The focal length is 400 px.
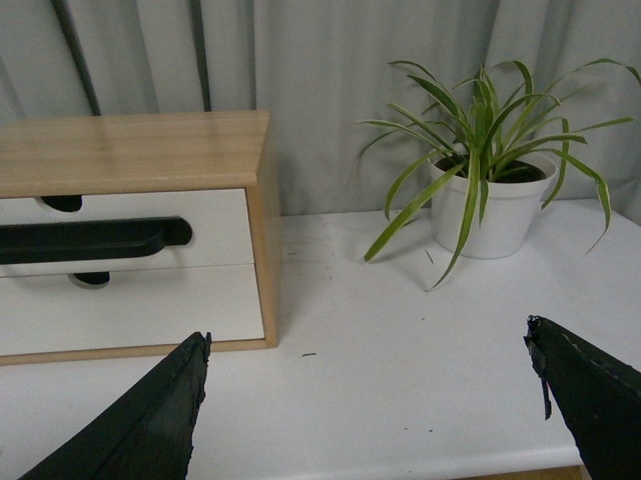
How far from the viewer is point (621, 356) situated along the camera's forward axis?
1.384ft

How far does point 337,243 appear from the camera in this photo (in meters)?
0.64

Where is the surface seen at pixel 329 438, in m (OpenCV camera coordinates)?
(0.007, 0.173, 0.355)

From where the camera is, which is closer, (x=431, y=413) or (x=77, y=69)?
(x=431, y=413)

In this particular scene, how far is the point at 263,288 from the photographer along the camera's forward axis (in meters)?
0.40

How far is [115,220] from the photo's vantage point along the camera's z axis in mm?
354

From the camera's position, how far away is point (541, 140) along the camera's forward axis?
482mm

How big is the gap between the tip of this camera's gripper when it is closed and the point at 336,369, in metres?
0.34

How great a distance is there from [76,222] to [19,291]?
0.334ft

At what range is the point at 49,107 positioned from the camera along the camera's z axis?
0.56 m

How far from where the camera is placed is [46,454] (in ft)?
1.15

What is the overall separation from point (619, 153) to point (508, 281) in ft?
1.09

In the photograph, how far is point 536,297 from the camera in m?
0.51

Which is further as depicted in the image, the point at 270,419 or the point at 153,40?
the point at 153,40

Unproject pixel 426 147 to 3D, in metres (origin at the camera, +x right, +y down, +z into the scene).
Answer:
(0.170, -0.158, 0.644)

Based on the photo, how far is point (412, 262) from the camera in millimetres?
582

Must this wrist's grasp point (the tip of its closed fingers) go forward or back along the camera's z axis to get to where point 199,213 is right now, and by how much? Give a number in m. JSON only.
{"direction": "forward", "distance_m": 0.249}

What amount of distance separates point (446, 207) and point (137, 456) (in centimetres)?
55.1

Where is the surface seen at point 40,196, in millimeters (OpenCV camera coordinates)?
(-244, -42, 343)

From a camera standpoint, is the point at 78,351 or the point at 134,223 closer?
the point at 134,223

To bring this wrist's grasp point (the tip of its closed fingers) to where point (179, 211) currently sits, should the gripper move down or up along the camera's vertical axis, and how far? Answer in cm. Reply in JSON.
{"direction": "up", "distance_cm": 5.2}

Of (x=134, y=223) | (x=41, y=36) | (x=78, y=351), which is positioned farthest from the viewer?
(x=41, y=36)

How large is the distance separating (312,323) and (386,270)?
0.15m

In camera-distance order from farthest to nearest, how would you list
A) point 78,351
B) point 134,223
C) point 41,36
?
point 41,36
point 78,351
point 134,223

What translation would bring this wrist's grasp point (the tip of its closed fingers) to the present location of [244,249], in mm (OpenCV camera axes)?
(-78, -18, 271)

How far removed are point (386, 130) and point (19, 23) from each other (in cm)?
51.2

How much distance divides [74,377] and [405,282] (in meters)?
0.41
